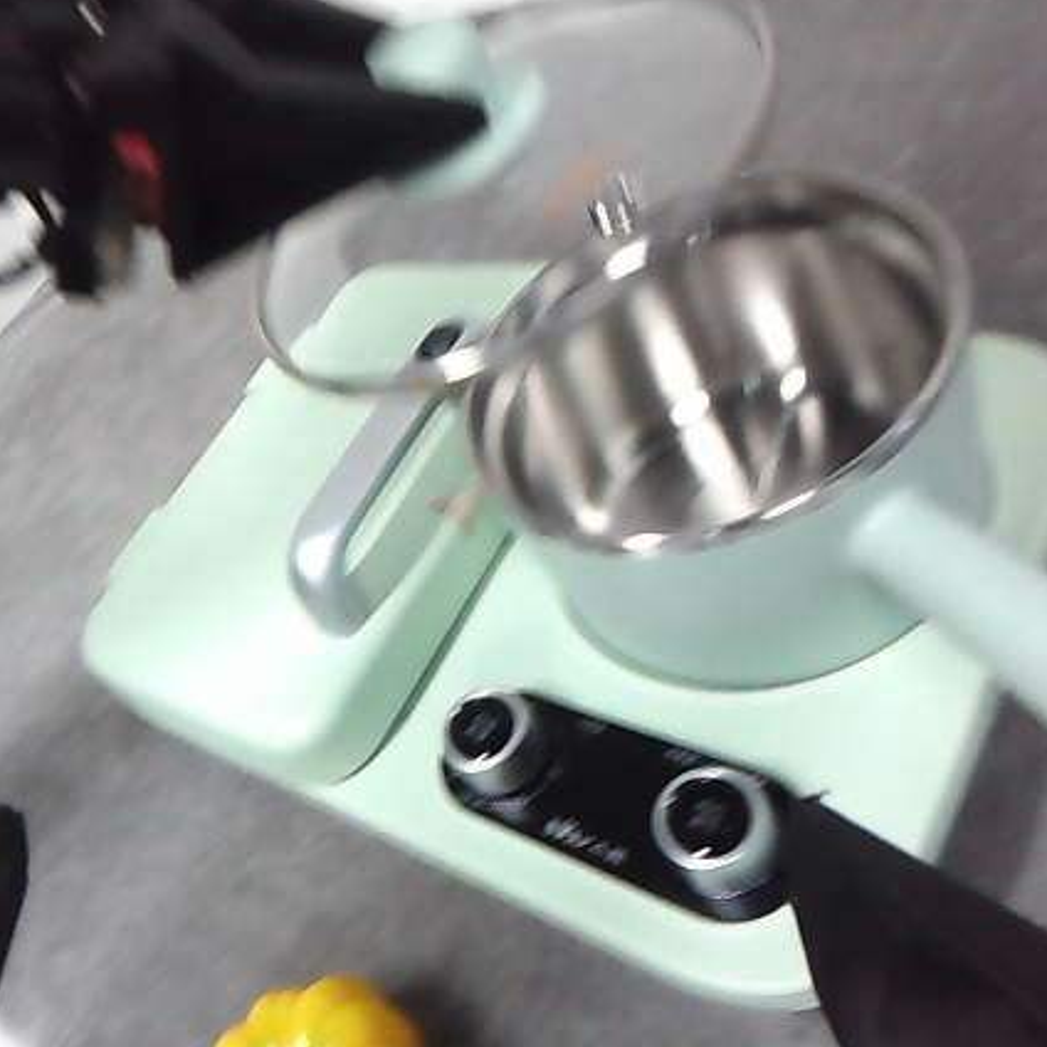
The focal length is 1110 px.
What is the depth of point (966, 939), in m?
0.09
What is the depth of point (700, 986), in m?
0.33
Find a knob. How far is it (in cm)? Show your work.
Position in the image: (717, 833)
Endpoints: (714, 766), (714, 897)
Size in pixels = 897 - 766 = 131 px
Physical size: about 3.8 cm
Depth = focal length * physical size / size in pixels = 1110 * 3.8 / 131 = 32.2 cm
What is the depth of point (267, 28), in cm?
29.8
